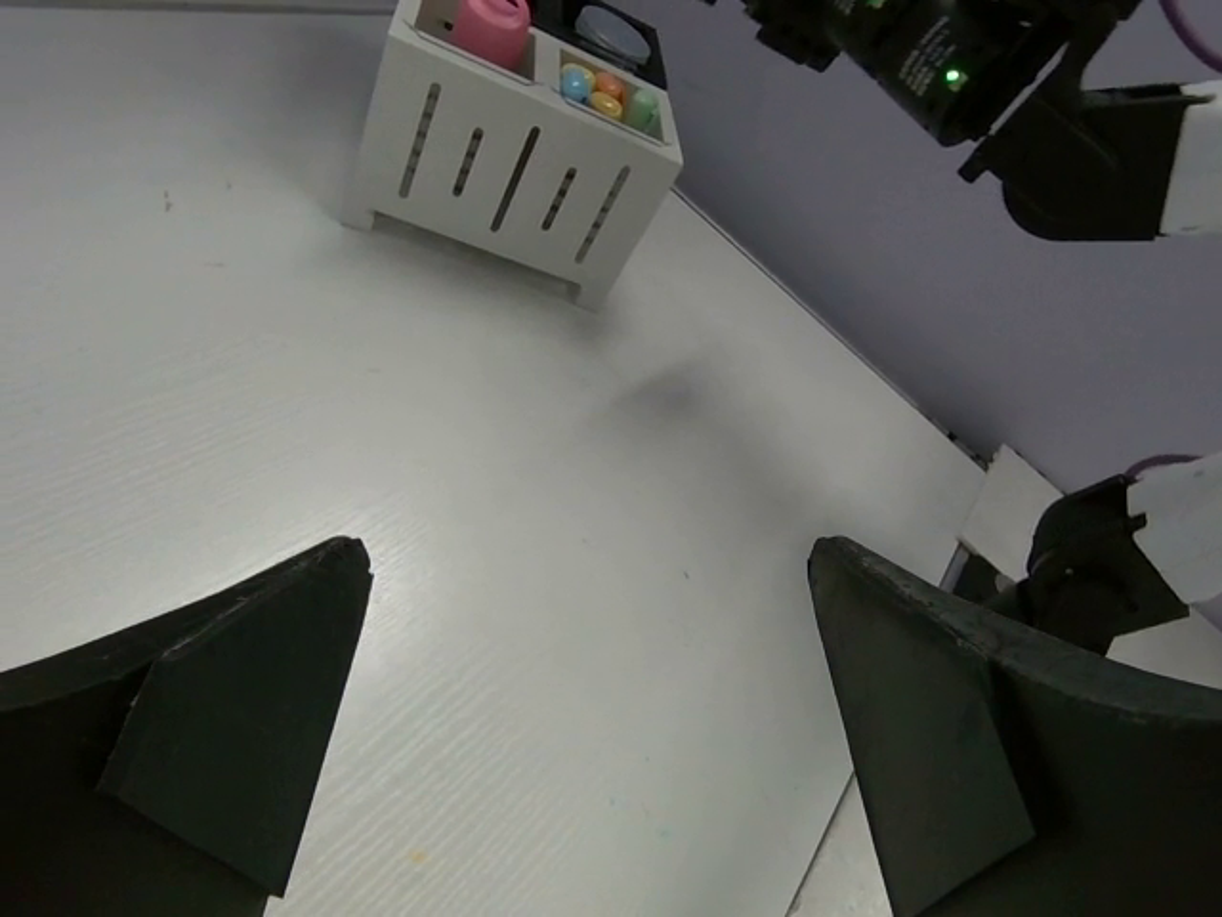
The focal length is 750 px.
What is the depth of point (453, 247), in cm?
52.1
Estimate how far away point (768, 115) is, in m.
0.73
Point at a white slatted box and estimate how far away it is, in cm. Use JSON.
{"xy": [478, 153], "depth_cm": 45.6}
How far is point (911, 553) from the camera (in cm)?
55.4
